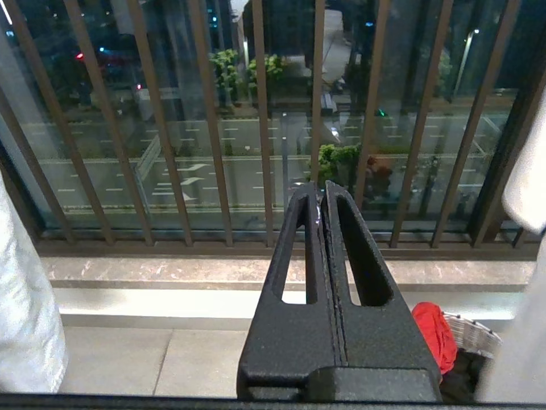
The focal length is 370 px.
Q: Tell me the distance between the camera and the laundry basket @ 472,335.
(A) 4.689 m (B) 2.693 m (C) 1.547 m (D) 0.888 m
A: (D) 0.888 m
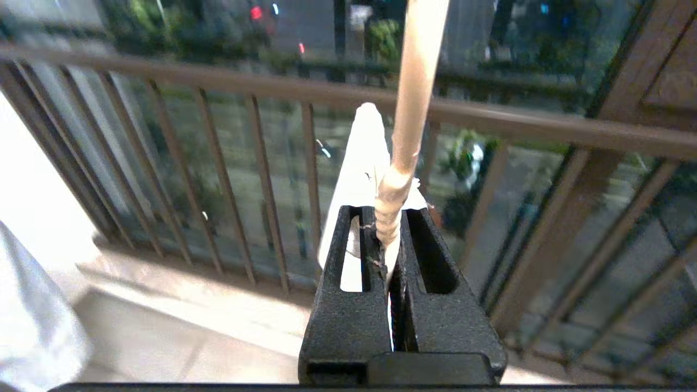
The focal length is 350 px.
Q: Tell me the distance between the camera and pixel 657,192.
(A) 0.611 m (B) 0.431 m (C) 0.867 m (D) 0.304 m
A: (A) 0.611 m
